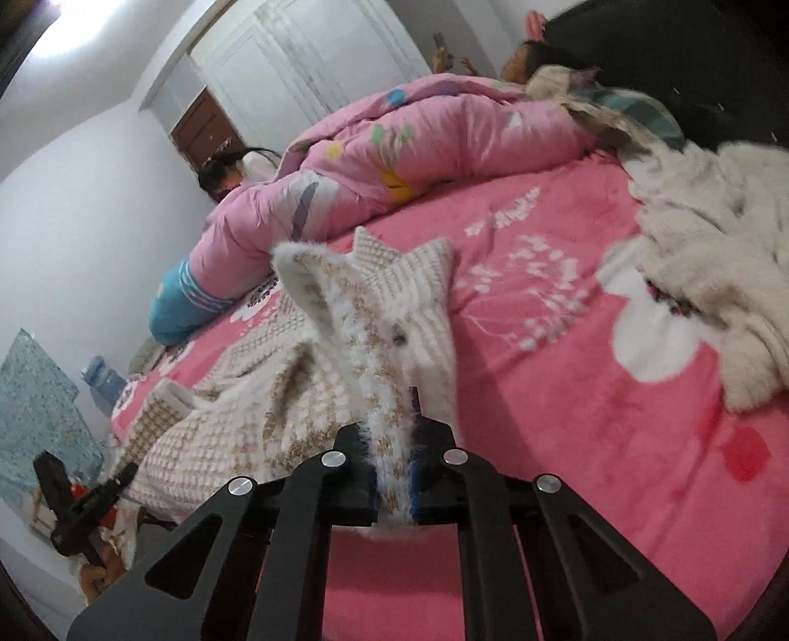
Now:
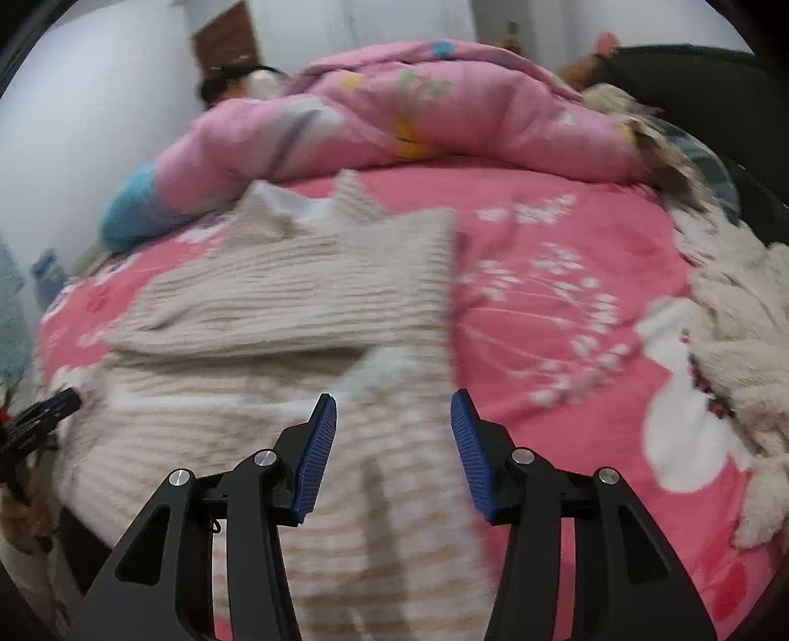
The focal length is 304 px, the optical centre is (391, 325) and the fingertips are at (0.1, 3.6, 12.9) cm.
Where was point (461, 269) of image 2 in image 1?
[457, 278]
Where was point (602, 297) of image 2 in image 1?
[566, 262]
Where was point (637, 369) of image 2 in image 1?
[600, 304]
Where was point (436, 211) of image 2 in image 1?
[434, 239]
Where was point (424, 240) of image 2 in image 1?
[426, 266]
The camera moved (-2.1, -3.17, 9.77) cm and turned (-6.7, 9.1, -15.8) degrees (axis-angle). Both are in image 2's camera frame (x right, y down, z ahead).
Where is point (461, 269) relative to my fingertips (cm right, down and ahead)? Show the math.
In image 1: (457, 278)
Lens distortion: small
Without the rotation = (457, 278) rotated by (6.7, -9.1, 15.8) degrees = (424, 256)
Disparity in x = 424 − 461 = -37 px
Pixels from centre = 424 − 391 = 33 px
Depth = (focal length × move right − pixels from centre × move ahead) / disparity = (304 × (-2.1) − 33 × 9.77) / (-37) = (-638.4 − 322.41) / (-37) = -960.81 / (-37) = 26.0 cm
Right of the camera ≈ 6.2 cm
Down from the camera ≈ -4.9 cm
From the fingertips = (right, down, depth) − fingertips = (6.2, -4.9, 26.0) − (0.1, 3.6, 12.9) = (6.1, -8.5, 13.1) cm
Is that point where the fingertips would close? no
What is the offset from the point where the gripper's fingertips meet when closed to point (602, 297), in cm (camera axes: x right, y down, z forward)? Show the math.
In image 1: (566, 262)
Lens distortion: too large to triangulate
Estimated depth ≈ 22.2 cm
Right of the camera ≈ 18.8 cm
Down from the camera ≈ -2.5 cm
From the fingertips = (right, down, depth) − fingertips = (18.8, -2.5, 22.2) − (0.1, 3.6, 12.9) = (18.7, -6.1, 9.3) cm
Is that point where the fingertips would close? no
